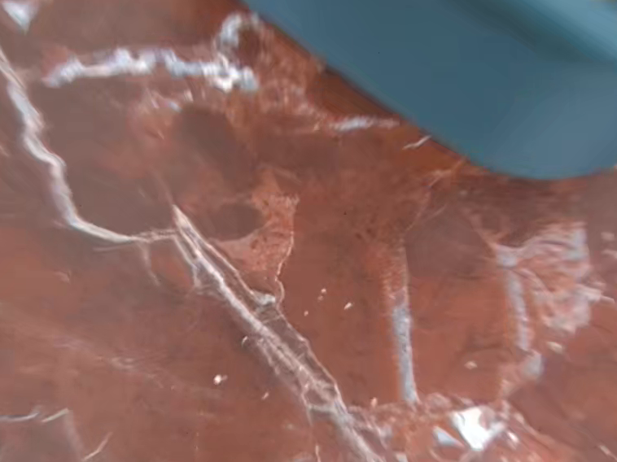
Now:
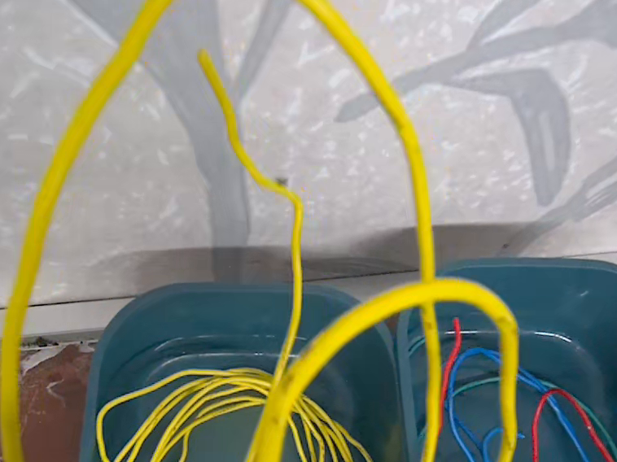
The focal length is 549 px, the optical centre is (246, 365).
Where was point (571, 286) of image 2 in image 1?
out of view
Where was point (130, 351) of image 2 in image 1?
out of view
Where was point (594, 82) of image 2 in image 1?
out of view
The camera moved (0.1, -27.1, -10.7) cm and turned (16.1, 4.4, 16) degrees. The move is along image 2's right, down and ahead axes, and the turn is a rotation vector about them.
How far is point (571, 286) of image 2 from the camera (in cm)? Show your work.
Same point in image 1: out of view, so can't triangulate
Depth by eye ≈ 32.1 cm
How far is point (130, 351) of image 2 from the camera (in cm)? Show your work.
Same point in image 1: out of view, so can't triangulate
Depth by eye ≈ 30.5 cm
